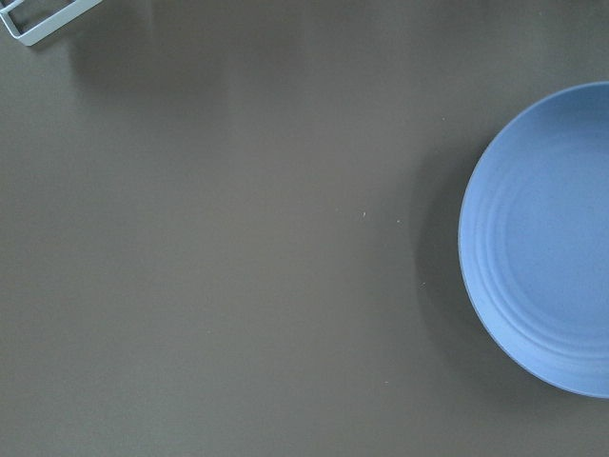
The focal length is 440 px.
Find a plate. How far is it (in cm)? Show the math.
Position in the image: (552, 247)
Edge pixels: (533, 104), (533, 374)
Size in the image = 374 - 104 = 270 px
Physical size ~ 19.2 cm
Depth = focal length * physical size / size in the image = 440 * 19.2 / 270 = 31.3 cm
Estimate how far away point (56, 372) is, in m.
0.344
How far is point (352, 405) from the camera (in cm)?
34.1
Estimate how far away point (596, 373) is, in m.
0.322
